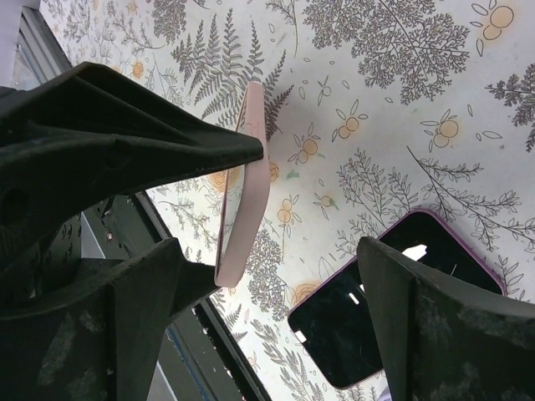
remaining TCP advance to the pink-rimmed phone at pixel 247,188?
0.6 inches
Could you work out how far sideways the hand must move to line up with the pink-rimmed phone at pixel 247,188?
0.3 inches left
